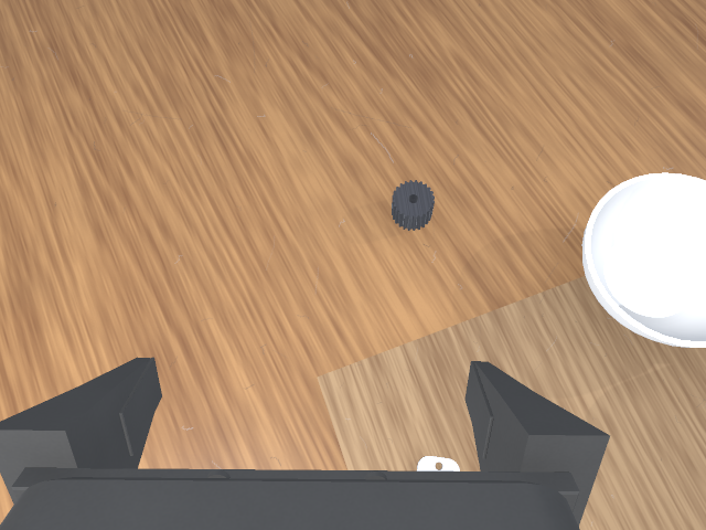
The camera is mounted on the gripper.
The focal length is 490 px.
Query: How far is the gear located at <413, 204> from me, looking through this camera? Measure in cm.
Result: 29.2 centimeters
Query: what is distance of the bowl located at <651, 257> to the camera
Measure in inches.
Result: 11.2 inches
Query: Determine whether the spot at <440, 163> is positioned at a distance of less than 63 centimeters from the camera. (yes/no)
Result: Yes
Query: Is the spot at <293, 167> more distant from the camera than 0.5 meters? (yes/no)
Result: No
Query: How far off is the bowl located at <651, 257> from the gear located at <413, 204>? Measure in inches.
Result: 5.5 inches
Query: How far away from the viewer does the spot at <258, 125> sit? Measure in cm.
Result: 34.0 centimeters
